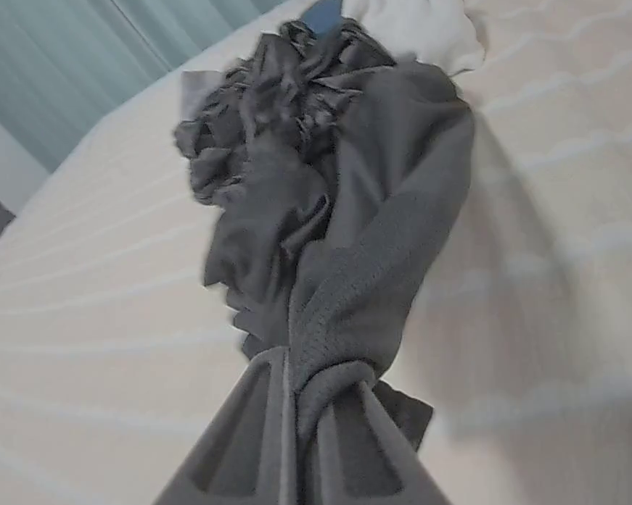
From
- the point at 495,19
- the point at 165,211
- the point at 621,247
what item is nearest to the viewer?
the point at 621,247

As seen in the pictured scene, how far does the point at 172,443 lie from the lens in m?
0.270

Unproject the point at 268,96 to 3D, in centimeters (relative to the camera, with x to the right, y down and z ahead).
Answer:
(-5.3, -17.6, 39.8)

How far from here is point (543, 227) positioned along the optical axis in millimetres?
214

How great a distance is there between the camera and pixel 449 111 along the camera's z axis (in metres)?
0.227

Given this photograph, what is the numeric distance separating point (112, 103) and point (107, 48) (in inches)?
15.13

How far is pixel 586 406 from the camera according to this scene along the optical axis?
0.154 meters

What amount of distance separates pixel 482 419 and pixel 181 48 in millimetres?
1915

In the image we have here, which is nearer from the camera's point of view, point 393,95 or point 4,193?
point 393,95

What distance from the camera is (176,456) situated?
0.850 ft

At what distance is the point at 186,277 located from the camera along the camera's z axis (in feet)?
1.275

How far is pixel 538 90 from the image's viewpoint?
0.269 m

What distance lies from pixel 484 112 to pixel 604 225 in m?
0.148

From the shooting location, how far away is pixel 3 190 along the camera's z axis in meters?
2.231

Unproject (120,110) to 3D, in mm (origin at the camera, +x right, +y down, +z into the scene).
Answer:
(-860, -591, 1429)

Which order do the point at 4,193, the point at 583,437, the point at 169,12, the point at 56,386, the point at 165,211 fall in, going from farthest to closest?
1. the point at 4,193
2. the point at 169,12
3. the point at 165,211
4. the point at 56,386
5. the point at 583,437

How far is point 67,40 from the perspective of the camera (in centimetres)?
157.8

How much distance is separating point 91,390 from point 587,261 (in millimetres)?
437

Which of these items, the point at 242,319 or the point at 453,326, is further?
the point at 242,319

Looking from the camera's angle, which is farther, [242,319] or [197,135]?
[197,135]

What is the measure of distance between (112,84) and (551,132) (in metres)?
2.221

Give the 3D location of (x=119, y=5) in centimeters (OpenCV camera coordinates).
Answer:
(-96.3, -115.8, 140.5)

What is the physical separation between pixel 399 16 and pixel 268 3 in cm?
136.3
